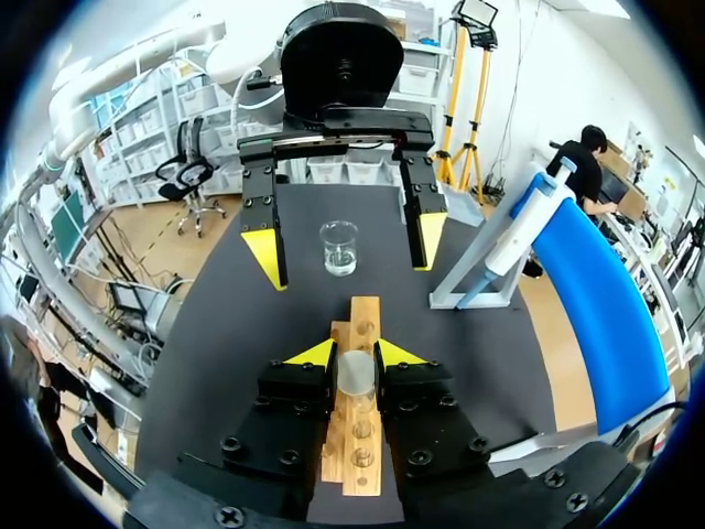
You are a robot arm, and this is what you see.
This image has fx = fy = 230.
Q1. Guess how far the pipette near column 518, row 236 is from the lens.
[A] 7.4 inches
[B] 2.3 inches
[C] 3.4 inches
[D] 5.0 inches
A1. [A] 7.4 inches

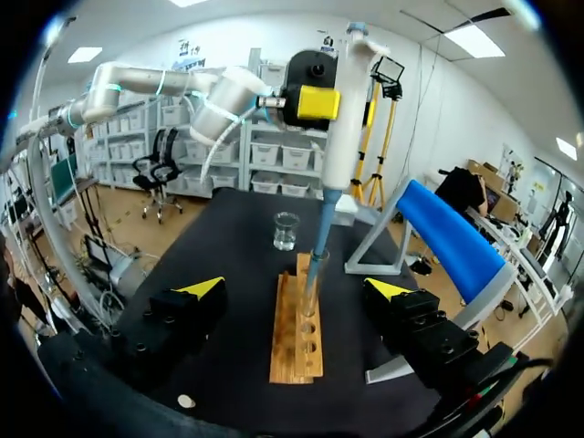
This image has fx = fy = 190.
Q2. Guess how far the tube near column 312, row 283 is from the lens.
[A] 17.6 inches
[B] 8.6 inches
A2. [B] 8.6 inches

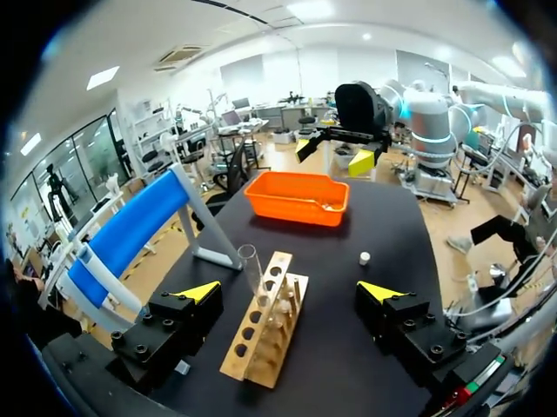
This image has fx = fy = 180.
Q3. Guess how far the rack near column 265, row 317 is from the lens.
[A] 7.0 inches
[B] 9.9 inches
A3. [B] 9.9 inches

